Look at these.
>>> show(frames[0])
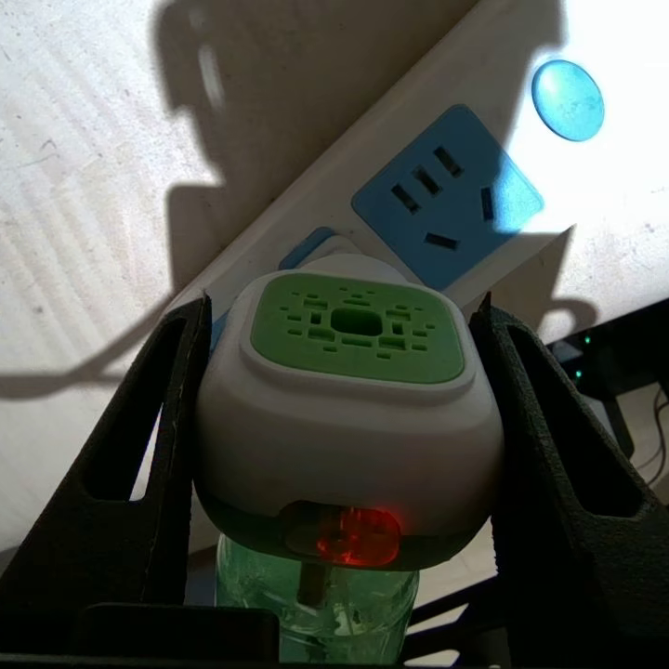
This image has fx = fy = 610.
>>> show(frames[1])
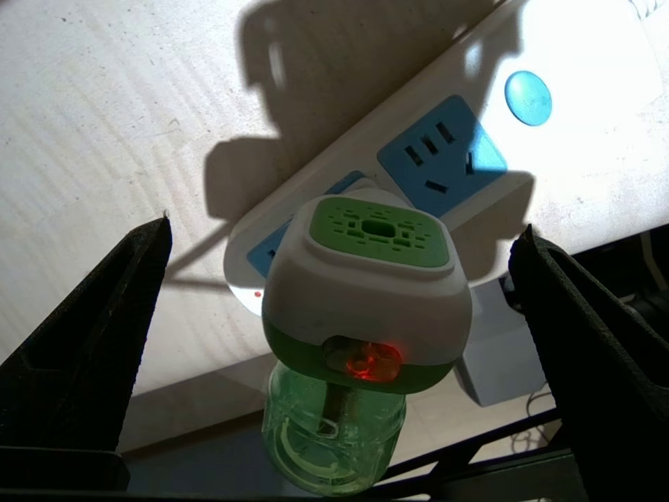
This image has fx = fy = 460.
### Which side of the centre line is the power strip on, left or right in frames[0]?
right

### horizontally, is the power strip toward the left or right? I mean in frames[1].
right

